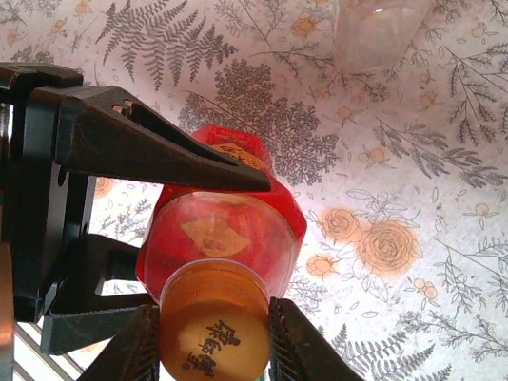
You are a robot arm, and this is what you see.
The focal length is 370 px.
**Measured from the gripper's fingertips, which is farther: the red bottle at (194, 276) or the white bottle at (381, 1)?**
the white bottle

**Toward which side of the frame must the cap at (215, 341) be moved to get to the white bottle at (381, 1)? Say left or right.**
right

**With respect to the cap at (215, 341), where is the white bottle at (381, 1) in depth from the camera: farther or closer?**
farther

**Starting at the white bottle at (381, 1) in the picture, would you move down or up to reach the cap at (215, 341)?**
down

